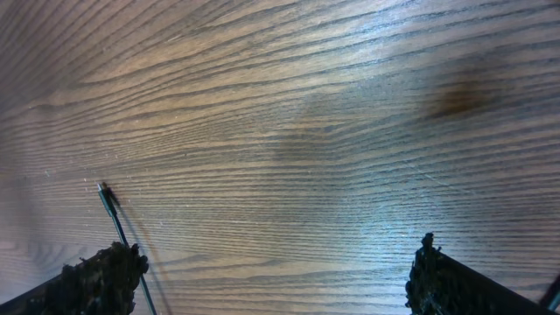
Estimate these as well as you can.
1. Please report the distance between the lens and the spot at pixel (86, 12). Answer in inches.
8.0 inches
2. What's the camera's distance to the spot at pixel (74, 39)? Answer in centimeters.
21.8 centimeters
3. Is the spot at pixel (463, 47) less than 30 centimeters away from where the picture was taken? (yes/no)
Yes
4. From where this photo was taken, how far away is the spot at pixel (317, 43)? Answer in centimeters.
14.5 centimeters
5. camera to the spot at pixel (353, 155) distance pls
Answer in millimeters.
157 millimeters
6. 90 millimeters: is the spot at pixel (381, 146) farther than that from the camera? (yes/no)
Yes
